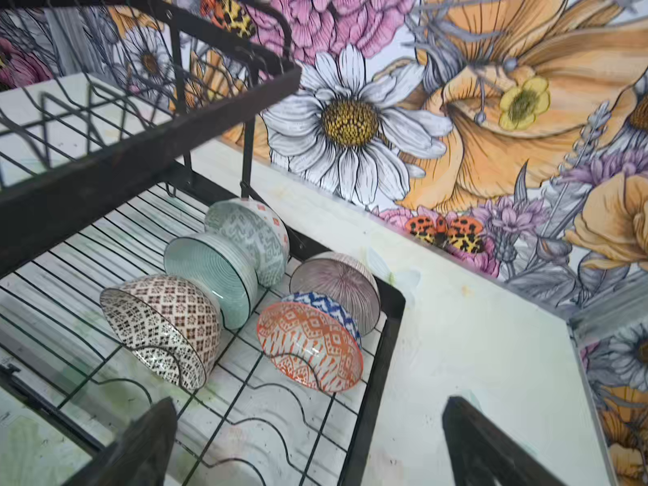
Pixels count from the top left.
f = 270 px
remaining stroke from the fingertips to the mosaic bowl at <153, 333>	16.7 cm
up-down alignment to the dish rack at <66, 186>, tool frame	6.4 cm up
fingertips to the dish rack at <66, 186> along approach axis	4.3 cm
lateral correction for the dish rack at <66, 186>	Left
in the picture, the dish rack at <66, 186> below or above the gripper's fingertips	Above
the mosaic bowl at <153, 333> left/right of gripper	Left
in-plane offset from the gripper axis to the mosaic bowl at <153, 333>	16.7 cm to the left; 11.1 cm down
